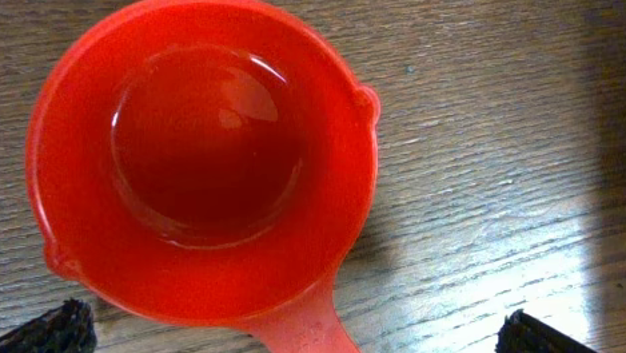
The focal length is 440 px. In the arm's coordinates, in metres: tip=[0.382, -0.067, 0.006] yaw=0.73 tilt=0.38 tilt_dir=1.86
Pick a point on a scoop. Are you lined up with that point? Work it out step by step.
Scoop: at (203, 141)
Going straight down, the gripper lands at: (295, 321)
Gap right in the picture ≈ -0.021 m
Gap up in the picture ≈ 0.041 m
Picture right, in the arm's axes = (cos(yaw), sin(yaw)) = (cos(0.73), sin(0.73)) = (0.745, 0.667)
Picture up, in the arm's axes = (-sin(yaw), cos(yaw)) = (-0.667, 0.745)
Move = gap right · picture right + gap up · picture up = -0.021 · (0.745, 0.667) + 0.041 · (-0.667, 0.745) = (-0.043, 0.017) m
New position = tip + move = (0.382, -0.067) + (-0.043, 0.017) = (0.339, -0.050) m
Distance to move = √((-0.043)² + 0.017²) = 0.046 m
Lined up (within 0.02 m)? 0.046 ≥ 0.02, so no
